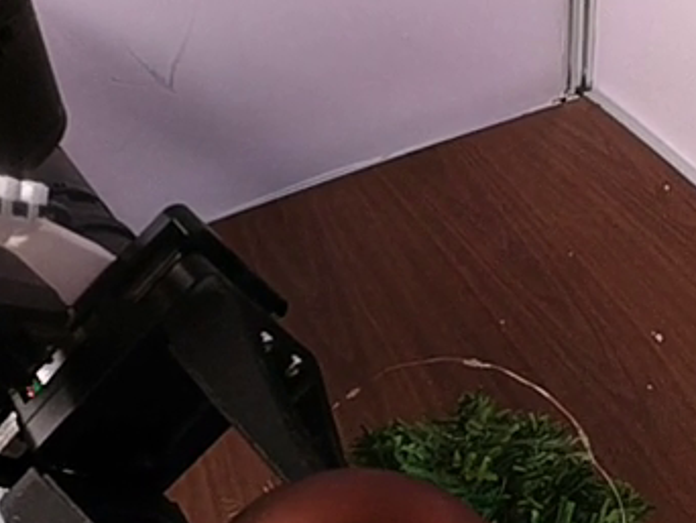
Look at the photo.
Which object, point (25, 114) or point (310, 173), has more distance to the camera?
Farther: point (310, 173)
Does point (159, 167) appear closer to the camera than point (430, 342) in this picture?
nope
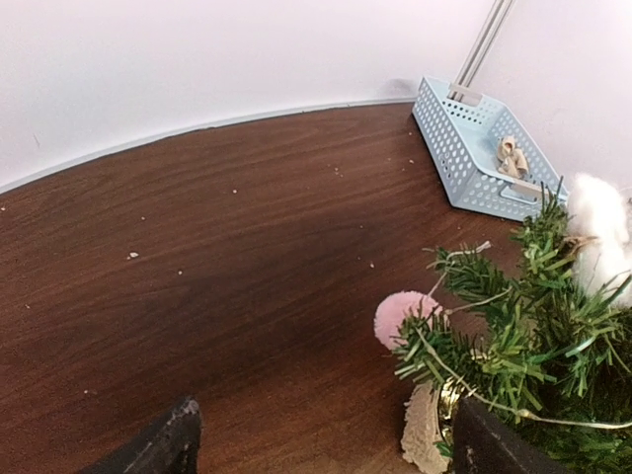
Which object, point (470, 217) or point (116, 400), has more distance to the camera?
Farther: point (470, 217)
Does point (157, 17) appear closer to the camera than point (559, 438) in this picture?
nope
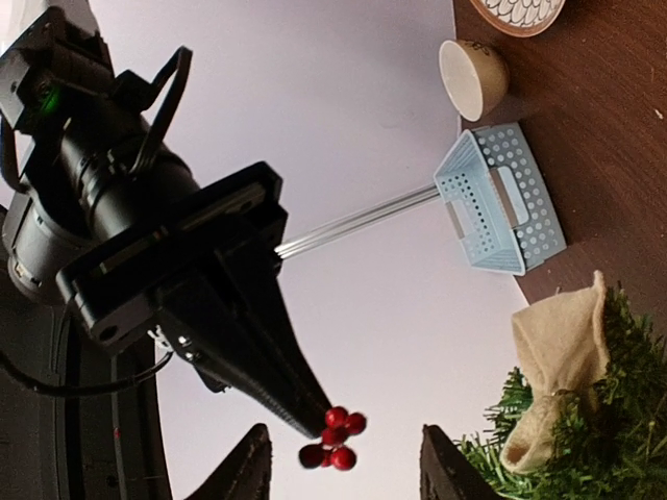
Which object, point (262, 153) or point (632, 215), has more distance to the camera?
Farther: point (262, 153)
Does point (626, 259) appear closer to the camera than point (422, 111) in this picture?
yep
